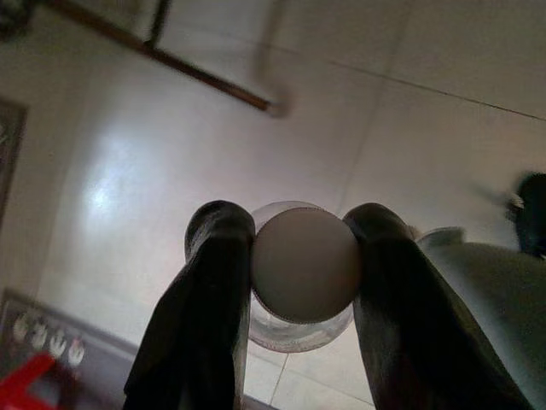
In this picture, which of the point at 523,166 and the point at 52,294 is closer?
the point at 523,166

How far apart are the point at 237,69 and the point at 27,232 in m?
0.666

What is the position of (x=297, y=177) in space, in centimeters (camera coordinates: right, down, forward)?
(3.9, -5.3, 66.2)

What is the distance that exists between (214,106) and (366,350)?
666 mm

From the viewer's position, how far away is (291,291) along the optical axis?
0.264 feet

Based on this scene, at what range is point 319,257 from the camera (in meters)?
0.081

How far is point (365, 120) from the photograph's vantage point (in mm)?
628

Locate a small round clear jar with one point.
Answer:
(306, 265)

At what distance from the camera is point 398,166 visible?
2.039 ft

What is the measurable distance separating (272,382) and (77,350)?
49.6cm

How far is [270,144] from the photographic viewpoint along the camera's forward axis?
0.666 m

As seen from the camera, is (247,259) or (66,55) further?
(66,55)

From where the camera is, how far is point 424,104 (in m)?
0.605

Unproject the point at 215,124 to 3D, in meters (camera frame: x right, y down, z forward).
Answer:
(-0.122, -0.161, 0.692)

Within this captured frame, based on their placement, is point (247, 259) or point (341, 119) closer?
point (247, 259)

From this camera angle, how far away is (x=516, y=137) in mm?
576

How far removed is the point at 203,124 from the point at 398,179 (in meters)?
0.393

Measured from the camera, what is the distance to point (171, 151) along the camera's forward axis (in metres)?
0.732
